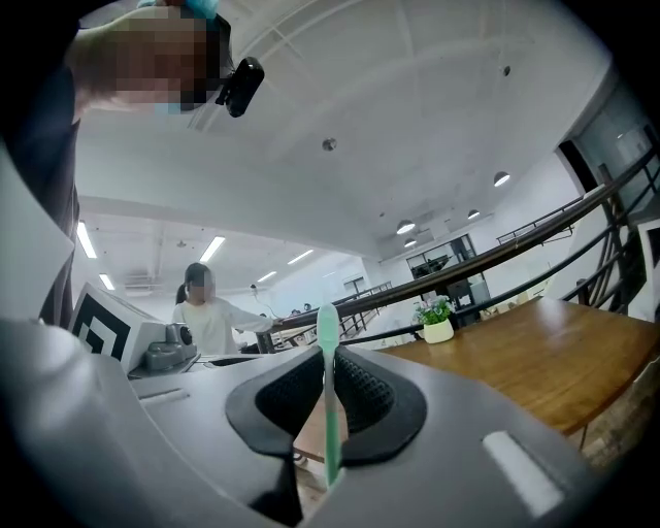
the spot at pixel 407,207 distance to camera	16 feet.
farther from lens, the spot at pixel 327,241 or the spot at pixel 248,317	The spot at pixel 327,241.
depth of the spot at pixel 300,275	20 feet.
